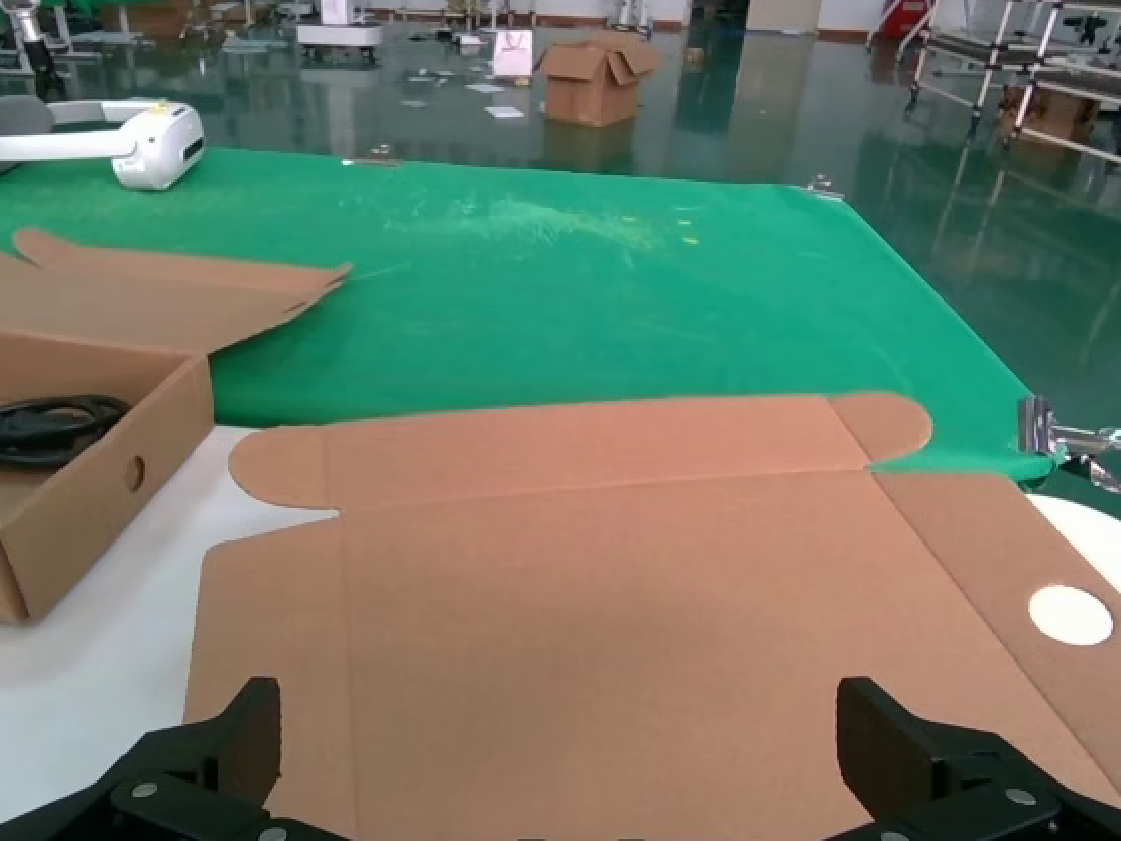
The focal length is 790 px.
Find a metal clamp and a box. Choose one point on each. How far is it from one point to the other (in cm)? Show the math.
Metal clamp: at (1075, 446), depth ≈ 49.7 cm
Box: at (595, 75), depth ≈ 358.5 cm
Offset in the image plane ≈ 143.0 cm
Depth offset = 358.5 − 49.7 = 308.8 cm
Straight-line distance = √(offset in the image plane² + depth offset²) = √(143.0² + 308.8²) = 340.3 cm
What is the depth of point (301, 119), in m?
3.908
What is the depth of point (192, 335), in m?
0.508
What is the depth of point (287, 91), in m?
4.358
